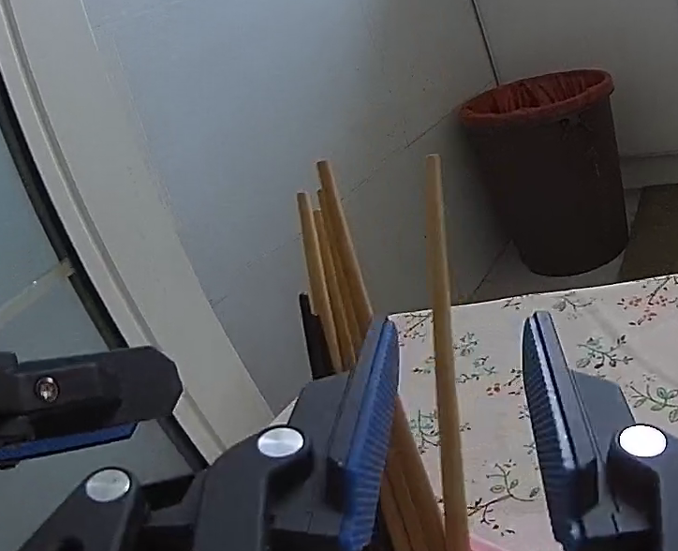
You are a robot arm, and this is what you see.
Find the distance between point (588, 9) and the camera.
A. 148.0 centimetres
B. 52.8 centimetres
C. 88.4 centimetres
C. 88.4 centimetres
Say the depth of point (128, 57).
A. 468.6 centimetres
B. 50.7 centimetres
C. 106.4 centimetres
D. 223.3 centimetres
B. 50.7 centimetres
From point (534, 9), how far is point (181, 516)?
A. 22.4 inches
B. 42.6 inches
B. 42.6 inches
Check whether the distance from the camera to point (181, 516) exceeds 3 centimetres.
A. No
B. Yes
B. Yes
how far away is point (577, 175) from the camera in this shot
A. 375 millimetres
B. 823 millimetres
B. 823 millimetres
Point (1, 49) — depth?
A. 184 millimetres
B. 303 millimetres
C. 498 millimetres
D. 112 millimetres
B. 303 millimetres
